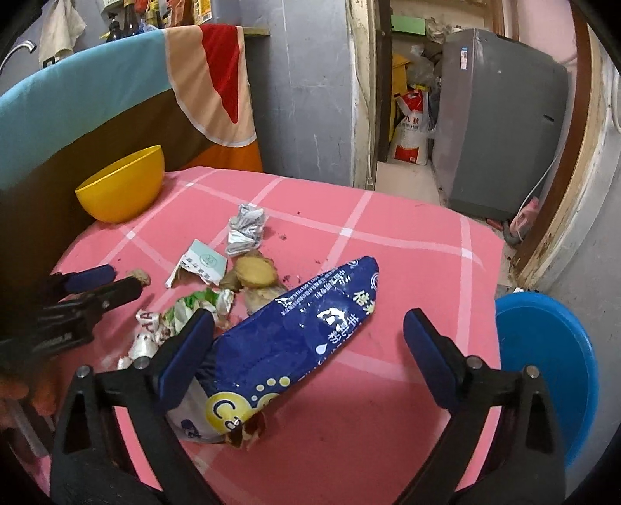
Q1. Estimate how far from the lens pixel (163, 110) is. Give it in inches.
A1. ~11.4 inches.

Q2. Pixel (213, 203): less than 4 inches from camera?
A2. No.

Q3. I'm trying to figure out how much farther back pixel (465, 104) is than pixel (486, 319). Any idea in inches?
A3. ~20.5 inches.

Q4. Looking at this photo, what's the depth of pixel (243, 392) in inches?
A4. ~3.6 inches.

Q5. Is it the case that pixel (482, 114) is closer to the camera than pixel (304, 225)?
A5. No.

